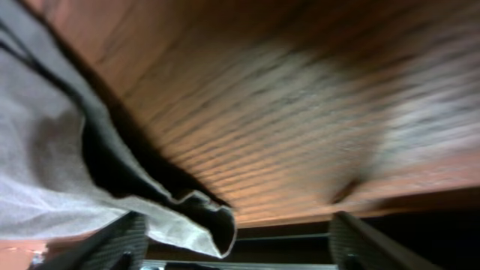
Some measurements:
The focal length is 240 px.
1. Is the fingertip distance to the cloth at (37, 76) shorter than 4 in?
yes
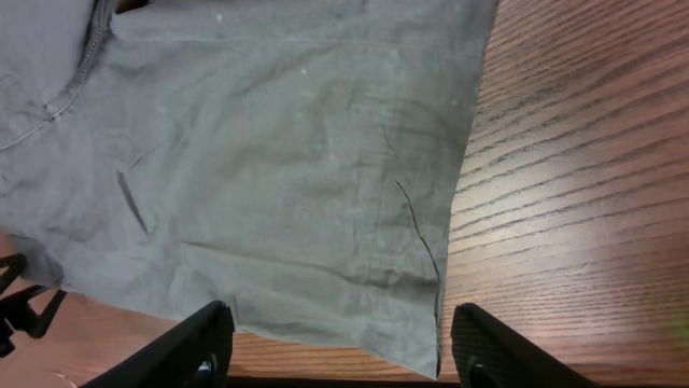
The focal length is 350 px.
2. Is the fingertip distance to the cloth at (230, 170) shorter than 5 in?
no
